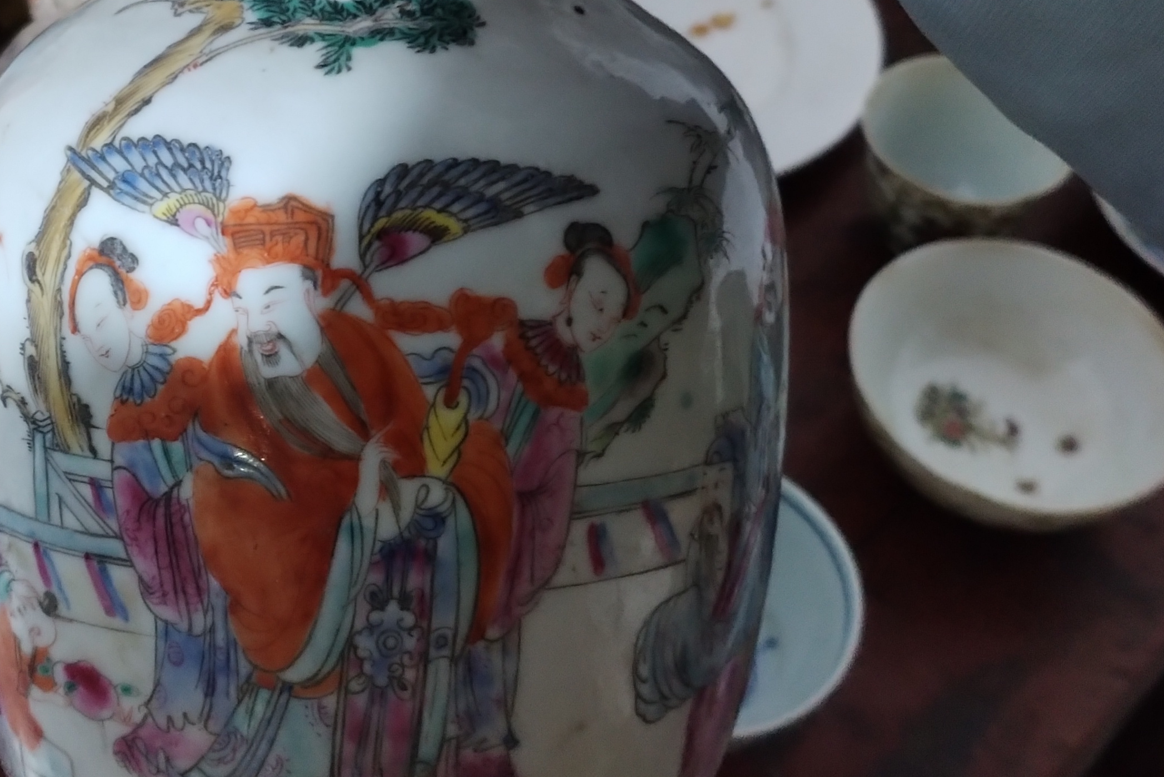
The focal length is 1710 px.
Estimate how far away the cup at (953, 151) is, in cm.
66.2
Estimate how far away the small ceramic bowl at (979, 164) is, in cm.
66.2
